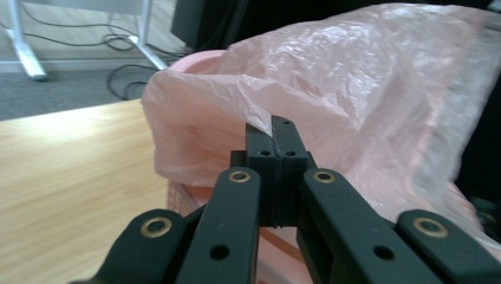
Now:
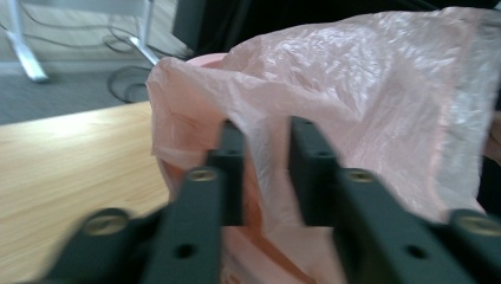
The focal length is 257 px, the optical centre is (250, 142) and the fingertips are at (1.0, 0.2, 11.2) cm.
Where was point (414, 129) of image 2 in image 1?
[402, 130]
